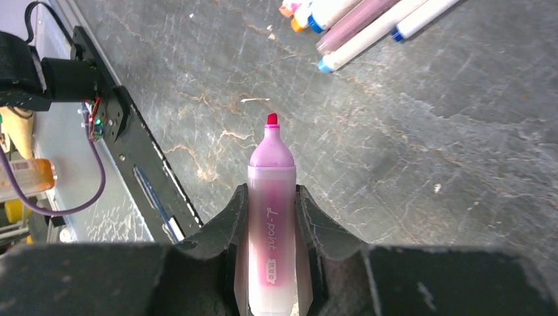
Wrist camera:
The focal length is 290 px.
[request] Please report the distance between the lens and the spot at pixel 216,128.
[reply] 11.3 inches
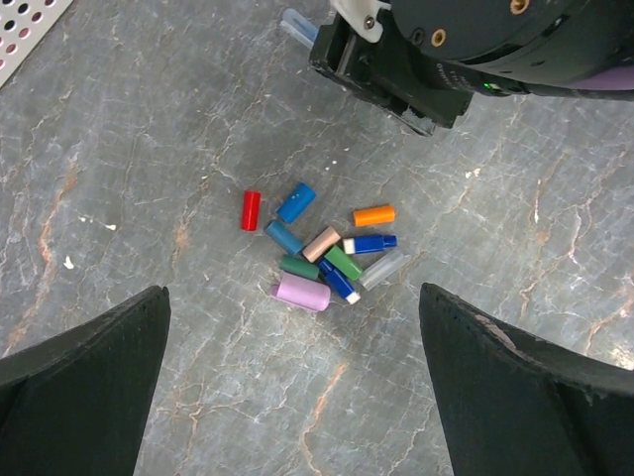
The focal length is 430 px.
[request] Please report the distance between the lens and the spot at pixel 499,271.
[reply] 13.6 inches
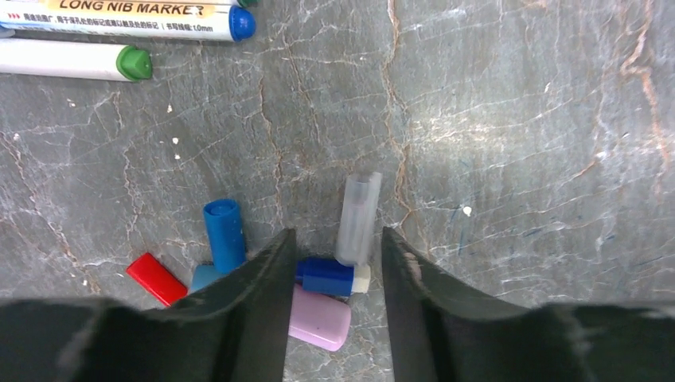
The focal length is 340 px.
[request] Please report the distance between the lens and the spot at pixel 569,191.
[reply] 5.9 inches
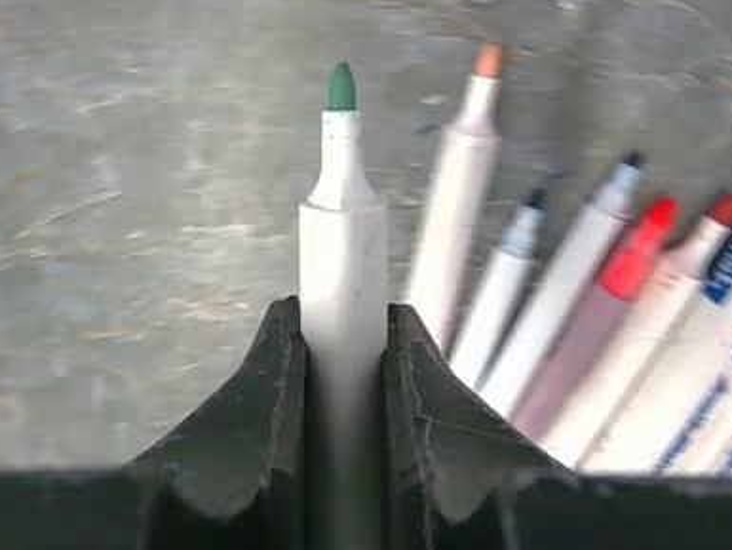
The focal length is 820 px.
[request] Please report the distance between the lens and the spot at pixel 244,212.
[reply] 8.7 inches
